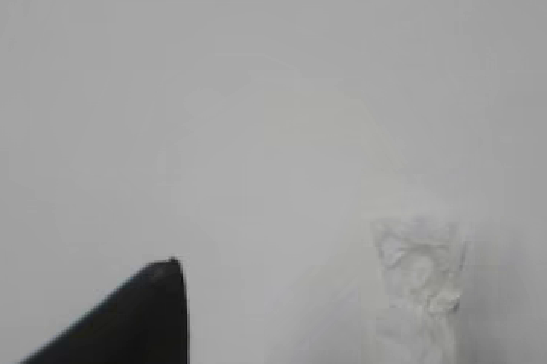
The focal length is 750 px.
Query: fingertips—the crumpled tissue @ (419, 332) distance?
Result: approximately 8.9 inches
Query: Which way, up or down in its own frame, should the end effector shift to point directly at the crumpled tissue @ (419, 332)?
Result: down
